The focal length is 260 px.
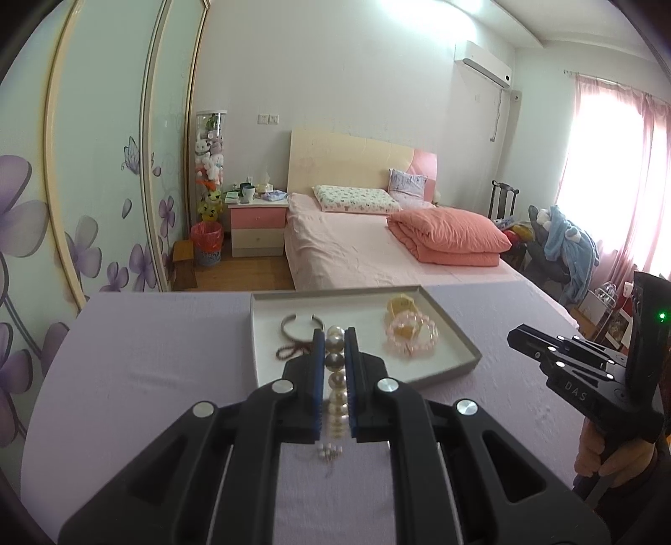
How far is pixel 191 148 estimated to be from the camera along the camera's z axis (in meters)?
1.679

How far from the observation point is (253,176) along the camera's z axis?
202.9 cm

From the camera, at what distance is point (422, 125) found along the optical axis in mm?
2182

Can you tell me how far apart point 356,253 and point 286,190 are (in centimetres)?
113.5

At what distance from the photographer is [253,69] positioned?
5.045ft

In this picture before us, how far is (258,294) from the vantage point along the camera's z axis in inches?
16.09

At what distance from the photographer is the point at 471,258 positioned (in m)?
1.404

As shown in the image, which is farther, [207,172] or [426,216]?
[207,172]

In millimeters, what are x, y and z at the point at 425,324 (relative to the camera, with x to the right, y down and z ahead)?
(150, 84, 404)

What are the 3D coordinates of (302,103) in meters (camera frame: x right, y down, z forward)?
(-0.267, -1.441, 1.821)

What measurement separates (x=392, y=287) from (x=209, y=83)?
219.3cm

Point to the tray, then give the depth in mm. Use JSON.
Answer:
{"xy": [461, 336], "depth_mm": 387}

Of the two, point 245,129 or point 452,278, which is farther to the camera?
point 245,129

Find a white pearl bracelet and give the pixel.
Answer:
[336, 377]

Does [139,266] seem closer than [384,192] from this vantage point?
Yes

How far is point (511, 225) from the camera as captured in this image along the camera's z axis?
2.157 m

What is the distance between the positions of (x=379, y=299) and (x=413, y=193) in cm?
208.6

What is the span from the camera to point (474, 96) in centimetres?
209.9

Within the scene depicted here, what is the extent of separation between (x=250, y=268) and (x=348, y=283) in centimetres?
106.5
